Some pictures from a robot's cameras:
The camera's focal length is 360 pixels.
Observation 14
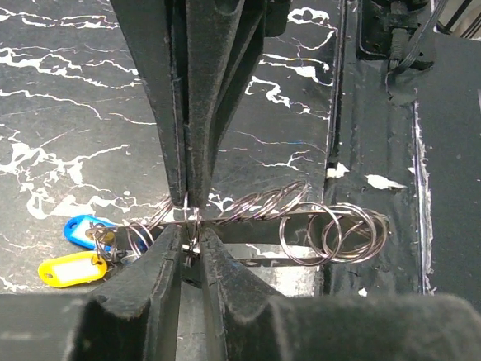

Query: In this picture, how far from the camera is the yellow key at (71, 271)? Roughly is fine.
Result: around 9 inches
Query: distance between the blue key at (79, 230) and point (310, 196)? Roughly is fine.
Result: around 7 inches
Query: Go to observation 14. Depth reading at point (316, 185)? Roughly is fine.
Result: around 11 inches
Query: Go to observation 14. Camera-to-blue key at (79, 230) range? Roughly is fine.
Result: around 9 inches
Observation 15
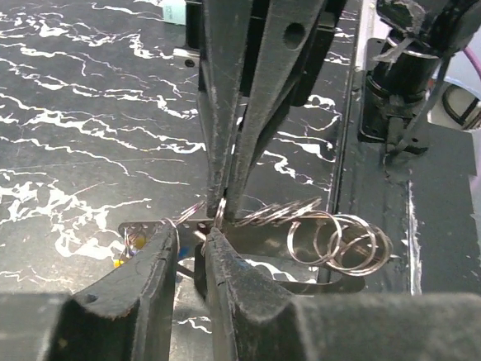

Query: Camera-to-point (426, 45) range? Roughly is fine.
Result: around 15 inches
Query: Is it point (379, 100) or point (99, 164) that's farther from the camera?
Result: point (379, 100)
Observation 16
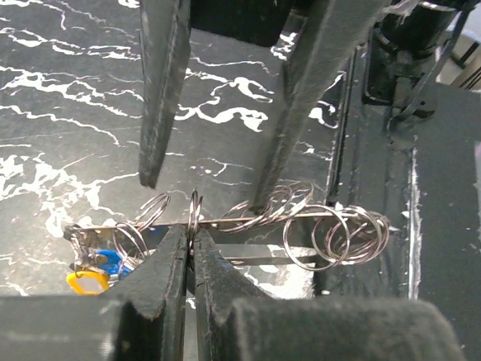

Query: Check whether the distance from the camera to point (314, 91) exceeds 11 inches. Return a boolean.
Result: false
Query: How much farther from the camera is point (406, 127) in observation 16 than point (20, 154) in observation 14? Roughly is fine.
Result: 4 inches
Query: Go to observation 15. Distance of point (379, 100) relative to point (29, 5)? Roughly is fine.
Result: around 21 inches
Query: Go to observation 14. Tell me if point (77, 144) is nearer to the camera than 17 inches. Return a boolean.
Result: true
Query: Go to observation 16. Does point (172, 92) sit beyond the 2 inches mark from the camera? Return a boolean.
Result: true
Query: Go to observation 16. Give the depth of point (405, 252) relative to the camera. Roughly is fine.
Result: around 12 inches
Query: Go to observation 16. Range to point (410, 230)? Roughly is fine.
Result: around 12 inches
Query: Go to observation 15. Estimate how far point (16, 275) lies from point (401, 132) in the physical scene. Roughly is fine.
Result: around 15 inches
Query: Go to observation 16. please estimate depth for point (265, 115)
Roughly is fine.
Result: around 14 inches
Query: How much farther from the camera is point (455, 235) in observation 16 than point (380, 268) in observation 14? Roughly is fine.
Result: 2 inches
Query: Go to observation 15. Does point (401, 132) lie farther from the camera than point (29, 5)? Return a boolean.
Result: false
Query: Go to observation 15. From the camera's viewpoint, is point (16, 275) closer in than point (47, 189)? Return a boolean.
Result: true
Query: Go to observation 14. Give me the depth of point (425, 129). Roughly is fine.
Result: around 13 inches
